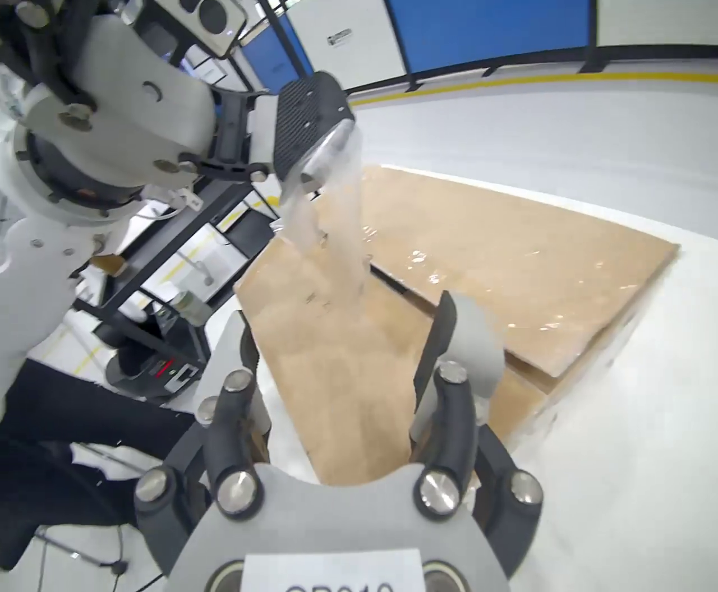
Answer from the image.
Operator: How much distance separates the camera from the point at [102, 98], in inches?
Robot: 3.8 in
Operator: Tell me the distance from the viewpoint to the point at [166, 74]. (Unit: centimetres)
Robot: 11.0 cm
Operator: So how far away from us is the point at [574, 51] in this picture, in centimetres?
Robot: 155.4 cm
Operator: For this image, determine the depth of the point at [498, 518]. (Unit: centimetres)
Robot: 6.3 cm
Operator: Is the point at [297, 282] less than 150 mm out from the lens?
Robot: no
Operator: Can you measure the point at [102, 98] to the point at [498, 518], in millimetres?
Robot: 188 mm
